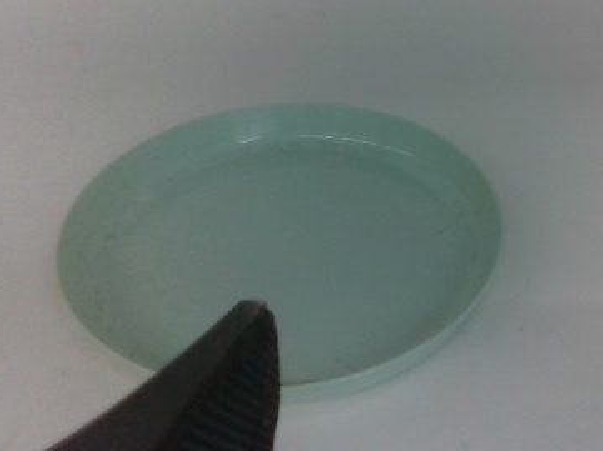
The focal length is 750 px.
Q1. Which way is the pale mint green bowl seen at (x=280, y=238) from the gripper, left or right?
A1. Left, I think.

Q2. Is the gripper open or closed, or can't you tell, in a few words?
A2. Can't tell; one finger visible

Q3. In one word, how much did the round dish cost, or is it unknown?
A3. Unknown

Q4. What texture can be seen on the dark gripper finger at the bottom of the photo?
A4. Fine parallel ridges

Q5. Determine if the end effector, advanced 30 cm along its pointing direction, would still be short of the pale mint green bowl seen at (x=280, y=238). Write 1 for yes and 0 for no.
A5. 0

